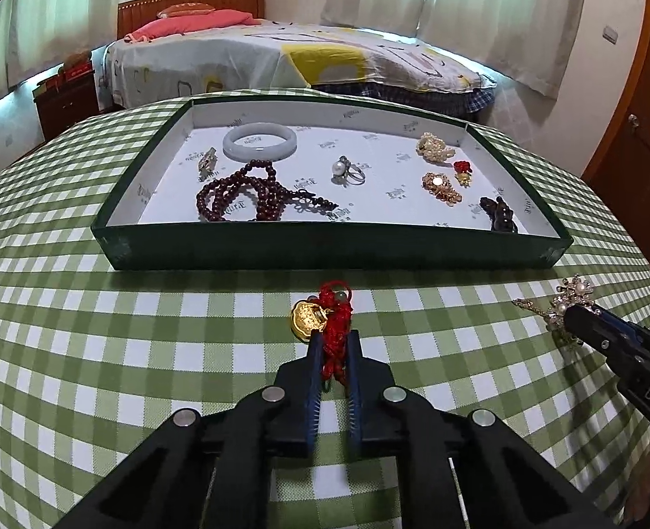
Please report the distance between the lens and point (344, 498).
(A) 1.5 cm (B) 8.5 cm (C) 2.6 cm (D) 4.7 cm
B
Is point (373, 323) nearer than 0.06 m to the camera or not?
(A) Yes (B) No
B
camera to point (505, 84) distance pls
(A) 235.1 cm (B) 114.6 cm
B
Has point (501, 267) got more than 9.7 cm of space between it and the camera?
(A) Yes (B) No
A
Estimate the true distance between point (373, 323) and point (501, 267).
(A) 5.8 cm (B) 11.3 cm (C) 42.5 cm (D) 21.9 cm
B
